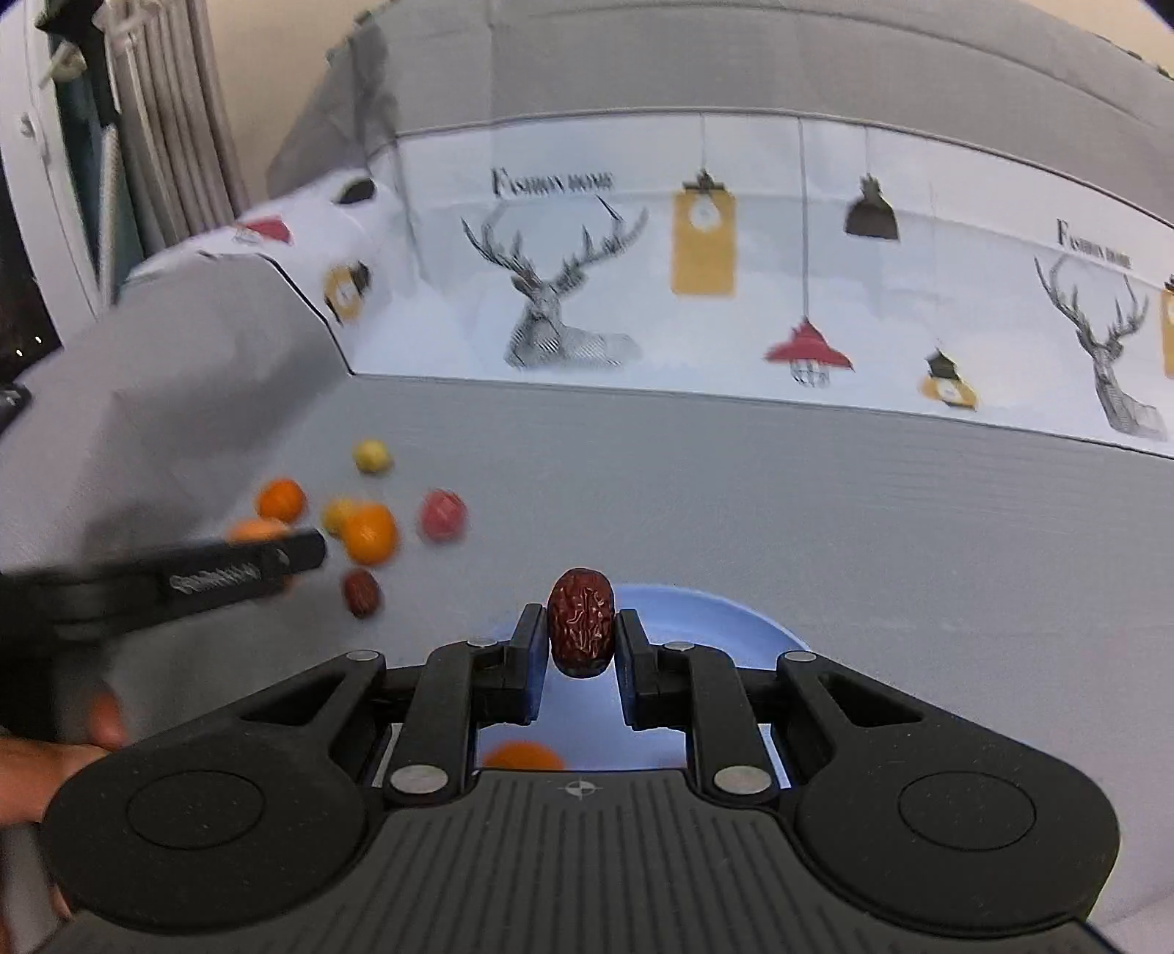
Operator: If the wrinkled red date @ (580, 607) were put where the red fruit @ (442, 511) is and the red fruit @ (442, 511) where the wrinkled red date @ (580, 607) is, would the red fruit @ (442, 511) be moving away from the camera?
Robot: no
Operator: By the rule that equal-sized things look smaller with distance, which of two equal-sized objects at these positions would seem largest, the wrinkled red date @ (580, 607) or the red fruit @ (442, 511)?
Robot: the wrinkled red date
